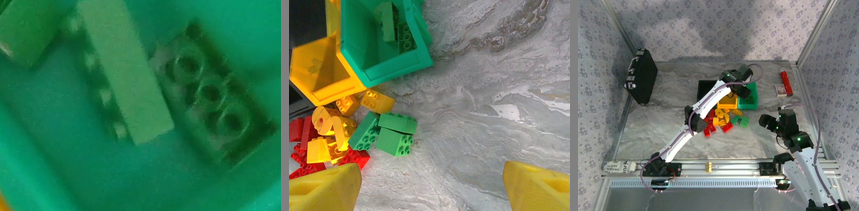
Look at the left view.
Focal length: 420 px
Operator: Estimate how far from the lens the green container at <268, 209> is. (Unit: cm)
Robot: 17.1 cm
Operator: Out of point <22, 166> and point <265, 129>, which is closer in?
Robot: point <22, 166>
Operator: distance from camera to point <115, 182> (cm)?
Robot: 20.5 cm
